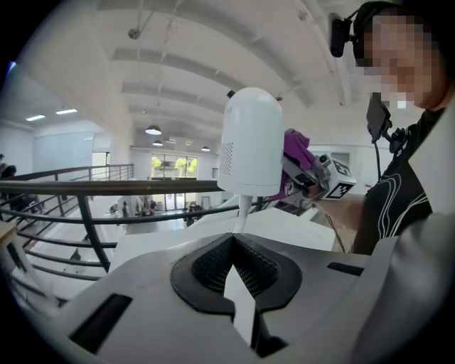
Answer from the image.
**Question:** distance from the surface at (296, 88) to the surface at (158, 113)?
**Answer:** 18.1 ft

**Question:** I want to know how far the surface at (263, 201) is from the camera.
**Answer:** 3.9 ft

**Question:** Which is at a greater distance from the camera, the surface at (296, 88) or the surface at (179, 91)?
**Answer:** the surface at (179, 91)

